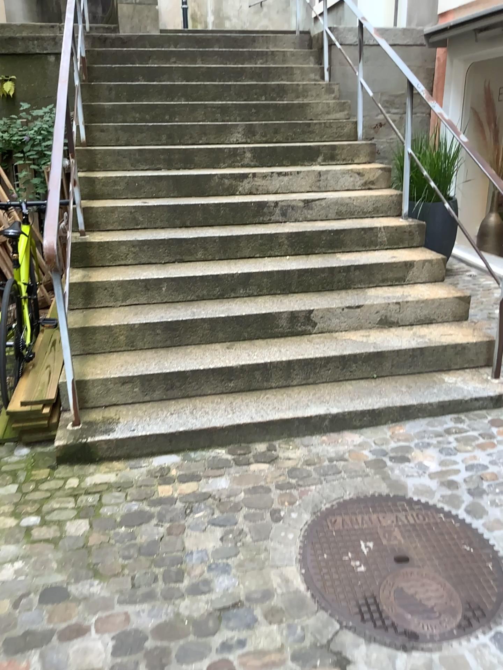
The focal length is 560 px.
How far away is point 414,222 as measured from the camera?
13.2 feet

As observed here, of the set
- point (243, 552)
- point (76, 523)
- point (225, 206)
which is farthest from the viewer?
point (225, 206)

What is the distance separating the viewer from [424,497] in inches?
91.3

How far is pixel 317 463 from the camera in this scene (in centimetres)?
256

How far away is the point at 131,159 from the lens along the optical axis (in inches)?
166

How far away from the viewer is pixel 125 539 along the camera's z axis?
2.11 metres

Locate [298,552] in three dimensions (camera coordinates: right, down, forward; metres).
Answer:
(0.18, 0.82, 2.04)

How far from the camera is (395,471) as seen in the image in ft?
8.18

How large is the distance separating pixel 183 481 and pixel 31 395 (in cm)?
89

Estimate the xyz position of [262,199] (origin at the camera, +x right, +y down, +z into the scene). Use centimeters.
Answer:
(8, -93, 403)

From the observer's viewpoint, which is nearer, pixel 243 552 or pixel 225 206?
pixel 243 552

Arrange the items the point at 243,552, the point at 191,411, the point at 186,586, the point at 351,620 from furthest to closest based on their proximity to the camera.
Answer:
the point at 191,411
the point at 243,552
the point at 186,586
the point at 351,620

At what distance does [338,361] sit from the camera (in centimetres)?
312

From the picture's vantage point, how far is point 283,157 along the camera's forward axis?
4516 millimetres

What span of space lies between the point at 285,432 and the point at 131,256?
1.54 meters

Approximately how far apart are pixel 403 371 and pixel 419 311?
1.47ft

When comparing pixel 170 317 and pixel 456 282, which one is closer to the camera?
pixel 170 317

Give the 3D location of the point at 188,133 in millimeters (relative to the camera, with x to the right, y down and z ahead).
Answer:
(-510, -1605, 4605)

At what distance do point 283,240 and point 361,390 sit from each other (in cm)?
126

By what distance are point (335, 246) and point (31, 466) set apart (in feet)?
7.60

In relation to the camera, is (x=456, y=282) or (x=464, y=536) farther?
(x=456, y=282)

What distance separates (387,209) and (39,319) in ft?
8.37

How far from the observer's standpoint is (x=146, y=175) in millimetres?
4117
